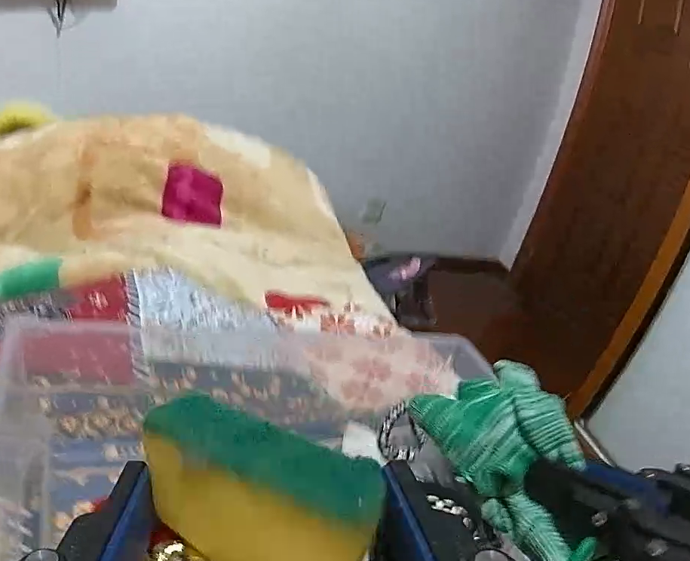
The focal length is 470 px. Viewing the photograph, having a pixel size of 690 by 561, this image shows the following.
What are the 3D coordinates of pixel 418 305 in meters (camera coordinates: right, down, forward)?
(0.256, 0.082, 1.592)

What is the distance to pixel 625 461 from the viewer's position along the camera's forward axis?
1.080 metres

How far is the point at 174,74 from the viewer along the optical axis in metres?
1.222

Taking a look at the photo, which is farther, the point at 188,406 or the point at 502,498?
the point at 502,498

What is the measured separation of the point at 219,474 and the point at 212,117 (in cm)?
142.4

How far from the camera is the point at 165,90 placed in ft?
4.056

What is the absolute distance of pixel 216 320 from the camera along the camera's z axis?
1.253 feet

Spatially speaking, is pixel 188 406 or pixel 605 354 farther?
pixel 605 354

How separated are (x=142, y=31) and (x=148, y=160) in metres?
0.845

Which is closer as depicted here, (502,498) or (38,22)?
(502,498)

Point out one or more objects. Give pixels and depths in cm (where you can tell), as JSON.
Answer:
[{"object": "wooden door", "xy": [648, 132]}, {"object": "open clear plastic bin", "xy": [7, 441]}, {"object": "beige blanket", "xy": [120, 207], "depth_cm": 52.7}]

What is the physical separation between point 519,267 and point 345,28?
1.425m

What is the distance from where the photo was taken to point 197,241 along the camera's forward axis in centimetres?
52.2

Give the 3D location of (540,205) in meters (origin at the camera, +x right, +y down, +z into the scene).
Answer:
(0.962, -0.391, 2.124)

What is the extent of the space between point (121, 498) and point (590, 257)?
2.095m

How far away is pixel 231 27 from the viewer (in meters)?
1.225

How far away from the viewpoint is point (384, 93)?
157.6 centimetres

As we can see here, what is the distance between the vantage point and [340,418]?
0.273m
